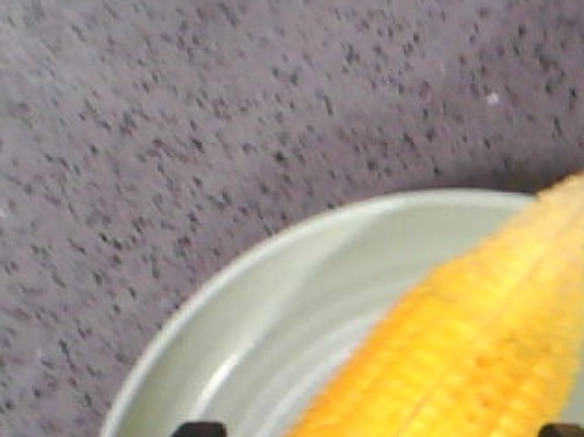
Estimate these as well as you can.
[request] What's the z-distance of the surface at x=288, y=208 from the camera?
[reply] 9.8 in
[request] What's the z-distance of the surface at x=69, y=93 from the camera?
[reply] 11.2 in
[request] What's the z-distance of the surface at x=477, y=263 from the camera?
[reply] 7.1 in
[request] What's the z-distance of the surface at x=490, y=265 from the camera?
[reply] 7.0 in
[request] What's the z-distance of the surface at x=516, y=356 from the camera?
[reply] 6.8 in
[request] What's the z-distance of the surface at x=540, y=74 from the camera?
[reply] 8.9 in
